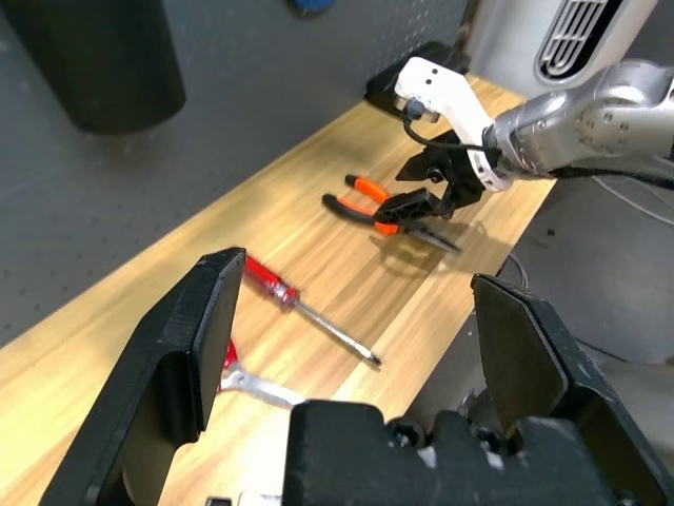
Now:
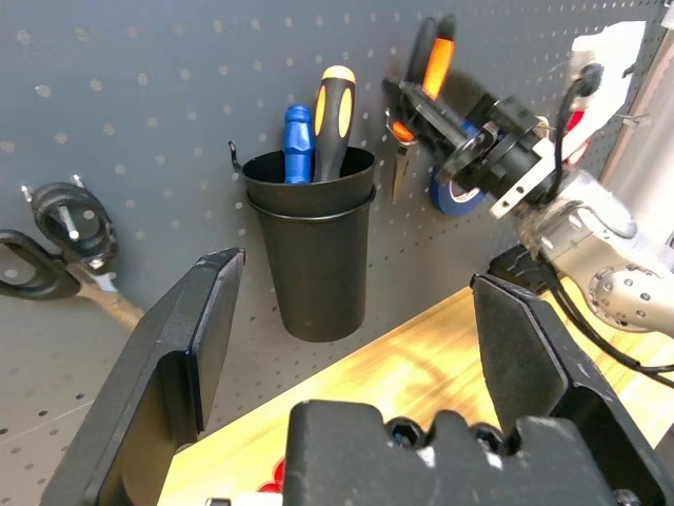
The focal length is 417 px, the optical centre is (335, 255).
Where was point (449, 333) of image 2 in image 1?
[329, 161]
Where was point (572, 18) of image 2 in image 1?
out of view
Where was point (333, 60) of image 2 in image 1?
out of view
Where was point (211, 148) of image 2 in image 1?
out of view
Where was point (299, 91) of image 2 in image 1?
out of view
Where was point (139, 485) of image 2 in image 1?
on the gripper
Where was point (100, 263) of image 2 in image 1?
out of view
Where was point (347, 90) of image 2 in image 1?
out of view
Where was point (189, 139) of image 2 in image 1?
out of view
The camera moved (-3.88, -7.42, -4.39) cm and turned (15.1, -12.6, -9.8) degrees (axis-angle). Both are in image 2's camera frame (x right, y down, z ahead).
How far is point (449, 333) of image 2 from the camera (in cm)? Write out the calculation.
In image 1: (329, 161)
Lens distortion: small
Corrected for the turn = (329, 161) rotated by (-15.1, 12.6, 9.8) degrees = (428, 280)
Disparity in y = 280 - 333 = -53 px
Pixels from centre = 280 - 255 = 25 px
Depth = (focal length · move down - pixels from centre · move ahead) / disparity = (417 · (-7.42) - 25 · (-4.39)) / (-53) = (-3094.14 - (-109.75)) / (-53) = -2984.39 / (-53) = 56.3 cm
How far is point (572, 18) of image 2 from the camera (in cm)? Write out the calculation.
In image 1: out of view, so can't triangulate
Depth ≈ 45.6 cm
